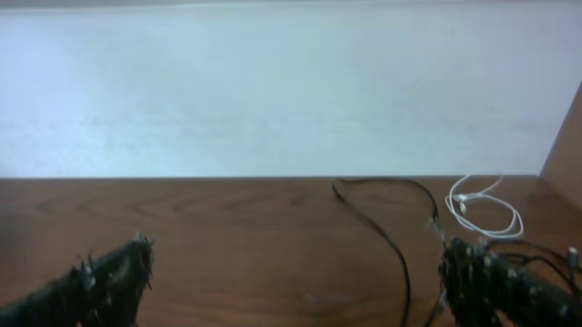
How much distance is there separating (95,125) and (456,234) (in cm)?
75.3

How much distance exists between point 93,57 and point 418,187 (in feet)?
2.33

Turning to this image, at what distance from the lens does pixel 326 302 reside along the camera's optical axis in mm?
414

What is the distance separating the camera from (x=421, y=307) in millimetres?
404

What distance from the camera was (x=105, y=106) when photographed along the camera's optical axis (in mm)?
608

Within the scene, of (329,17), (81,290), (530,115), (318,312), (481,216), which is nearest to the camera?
(81,290)

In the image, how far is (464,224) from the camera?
540 mm

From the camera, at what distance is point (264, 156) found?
661mm

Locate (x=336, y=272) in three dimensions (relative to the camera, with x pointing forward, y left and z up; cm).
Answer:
(45.8, -7.6, -17.1)

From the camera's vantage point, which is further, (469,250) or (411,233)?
(411,233)

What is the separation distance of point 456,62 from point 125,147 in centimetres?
70.4

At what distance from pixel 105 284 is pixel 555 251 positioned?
64.5 cm

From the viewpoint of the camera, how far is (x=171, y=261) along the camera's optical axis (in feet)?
1.58

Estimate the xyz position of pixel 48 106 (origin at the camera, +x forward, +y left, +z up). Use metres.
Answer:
(0.610, 0.500, 0.116)

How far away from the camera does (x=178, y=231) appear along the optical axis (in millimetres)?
543

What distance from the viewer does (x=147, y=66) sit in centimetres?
56.5

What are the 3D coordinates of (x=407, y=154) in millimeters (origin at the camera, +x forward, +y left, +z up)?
(652, -265, 16)

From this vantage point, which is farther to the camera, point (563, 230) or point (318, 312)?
point (563, 230)

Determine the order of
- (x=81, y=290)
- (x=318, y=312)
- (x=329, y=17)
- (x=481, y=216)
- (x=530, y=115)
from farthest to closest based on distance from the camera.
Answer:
1. (x=530, y=115)
2. (x=481, y=216)
3. (x=329, y=17)
4. (x=318, y=312)
5. (x=81, y=290)

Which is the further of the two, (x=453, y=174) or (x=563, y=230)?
(x=453, y=174)

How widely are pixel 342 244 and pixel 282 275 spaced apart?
119mm

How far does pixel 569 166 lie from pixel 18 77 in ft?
3.68

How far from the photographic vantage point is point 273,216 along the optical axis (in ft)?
1.88
